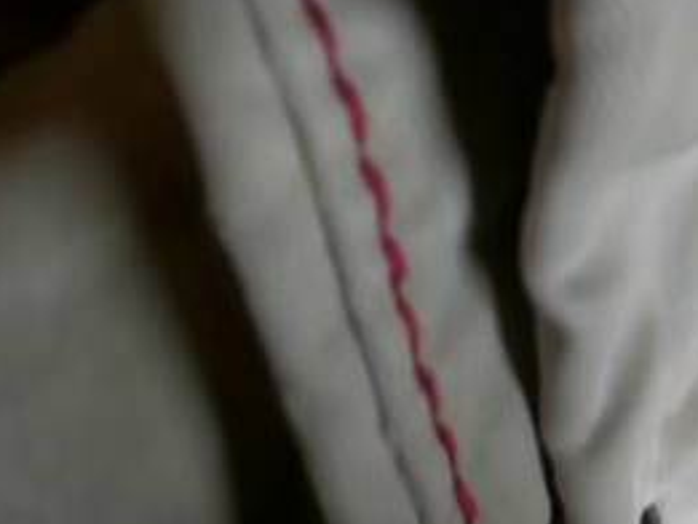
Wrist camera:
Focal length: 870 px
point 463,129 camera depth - 9.3 centimeters.
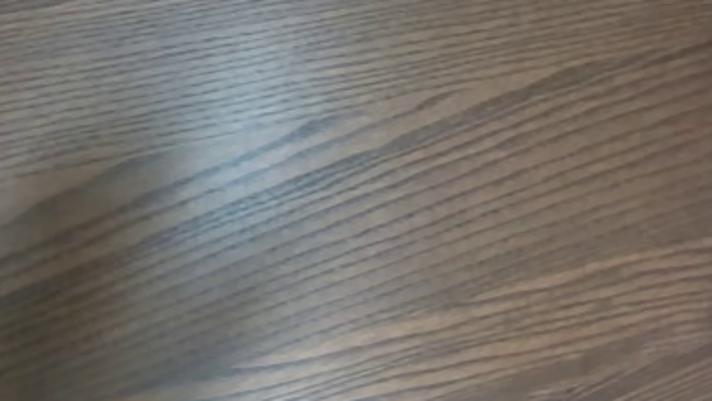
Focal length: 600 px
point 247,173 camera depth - 31.6 centimeters.
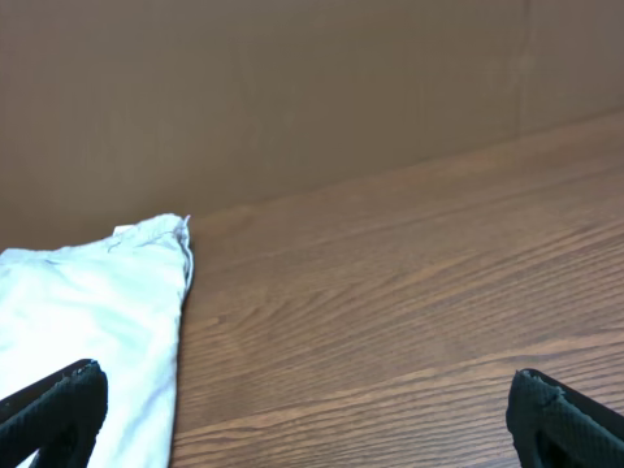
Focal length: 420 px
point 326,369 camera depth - 32.2 centimeters.
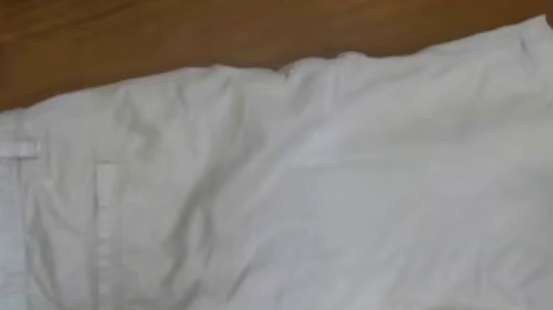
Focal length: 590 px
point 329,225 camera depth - 48.1 centimeters.
